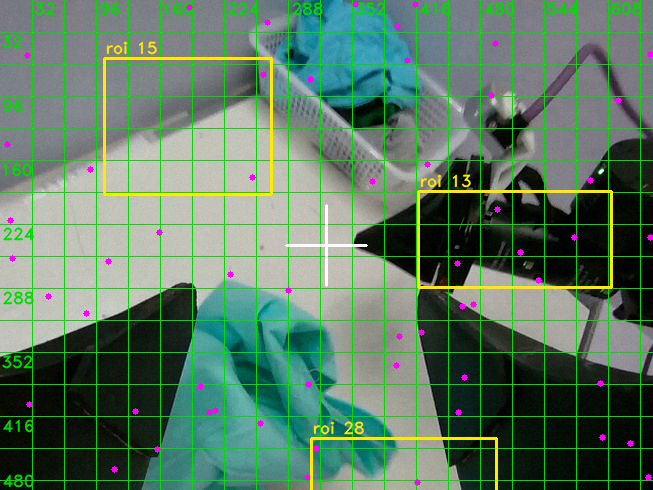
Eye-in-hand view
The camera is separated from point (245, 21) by 0.59 m.
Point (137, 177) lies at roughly 0.53 m from the camera.
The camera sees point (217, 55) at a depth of 0.60 m.
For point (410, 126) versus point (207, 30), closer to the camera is point (207, 30).
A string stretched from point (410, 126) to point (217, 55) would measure 0.32 m.
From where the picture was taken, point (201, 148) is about 0.59 m away.
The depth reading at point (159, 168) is 0.55 m.
